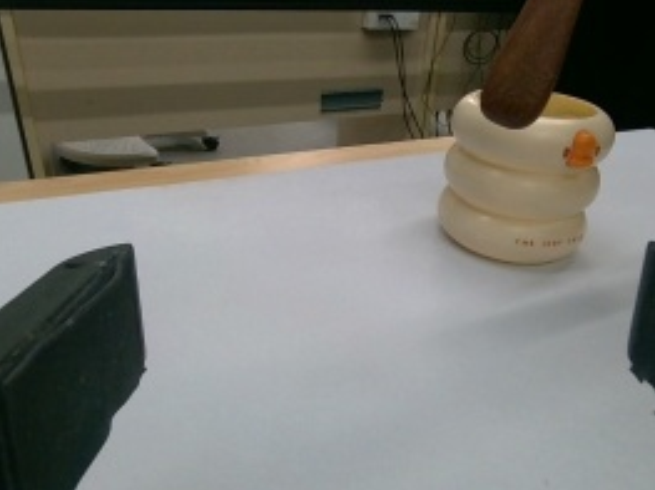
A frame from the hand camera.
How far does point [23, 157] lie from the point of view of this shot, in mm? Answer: 1304
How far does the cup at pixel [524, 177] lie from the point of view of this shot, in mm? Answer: 332
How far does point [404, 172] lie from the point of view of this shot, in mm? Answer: 499
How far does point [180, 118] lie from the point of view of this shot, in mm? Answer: 1470
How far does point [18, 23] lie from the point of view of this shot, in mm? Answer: 1189
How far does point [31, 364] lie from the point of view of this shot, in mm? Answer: 64
